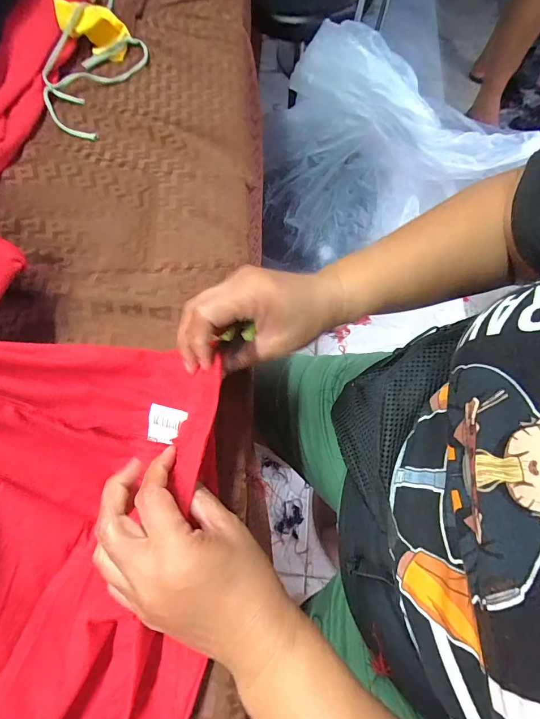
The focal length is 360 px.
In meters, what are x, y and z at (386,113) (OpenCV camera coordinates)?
(0.232, -0.490, 0.728)

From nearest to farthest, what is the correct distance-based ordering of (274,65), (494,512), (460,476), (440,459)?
(494,512), (460,476), (440,459), (274,65)

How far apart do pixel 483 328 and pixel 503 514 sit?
101 mm

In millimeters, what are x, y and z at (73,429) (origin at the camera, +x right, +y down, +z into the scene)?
(-139, 50, 253)

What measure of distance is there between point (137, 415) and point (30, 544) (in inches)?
4.12

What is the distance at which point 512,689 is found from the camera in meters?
0.144

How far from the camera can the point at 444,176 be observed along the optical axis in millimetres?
818

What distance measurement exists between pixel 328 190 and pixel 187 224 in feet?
1.943

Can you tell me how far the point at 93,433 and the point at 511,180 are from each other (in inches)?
14.60

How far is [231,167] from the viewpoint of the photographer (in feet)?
1.344

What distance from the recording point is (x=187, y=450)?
0.773 feet

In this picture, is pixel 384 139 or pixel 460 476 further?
pixel 384 139

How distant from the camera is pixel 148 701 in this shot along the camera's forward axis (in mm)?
231

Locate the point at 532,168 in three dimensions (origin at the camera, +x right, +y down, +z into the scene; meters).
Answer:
(0.188, -0.137, 0.264)

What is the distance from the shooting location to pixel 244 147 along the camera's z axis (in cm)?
44.1

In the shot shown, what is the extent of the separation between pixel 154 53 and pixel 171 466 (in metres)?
0.550

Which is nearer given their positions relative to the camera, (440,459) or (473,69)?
(440,459)

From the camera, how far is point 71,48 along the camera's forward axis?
455 millimetres

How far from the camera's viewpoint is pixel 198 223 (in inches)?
14.32

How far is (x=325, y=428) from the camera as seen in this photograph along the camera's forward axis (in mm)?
439

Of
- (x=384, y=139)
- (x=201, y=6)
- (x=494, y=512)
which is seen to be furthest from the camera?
(x=384, y=139)

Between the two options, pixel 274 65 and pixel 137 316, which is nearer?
pixel 137 316

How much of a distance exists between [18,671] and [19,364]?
183mm
